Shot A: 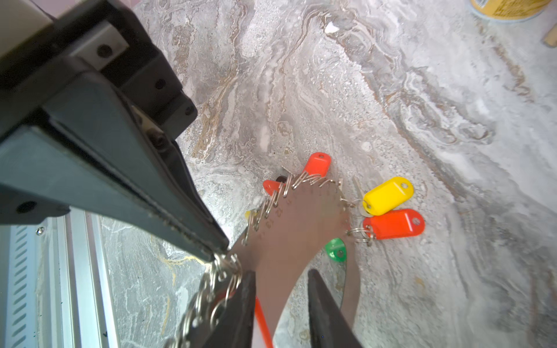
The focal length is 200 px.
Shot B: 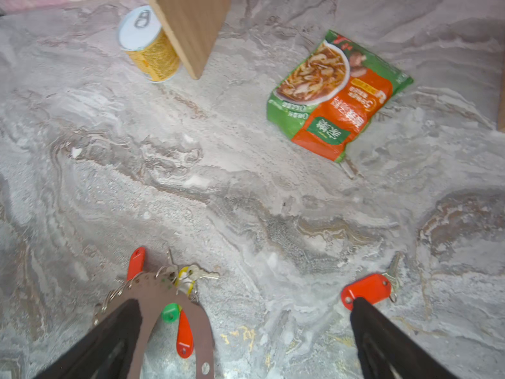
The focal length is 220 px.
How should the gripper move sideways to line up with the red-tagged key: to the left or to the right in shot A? right
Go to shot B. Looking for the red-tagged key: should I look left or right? right
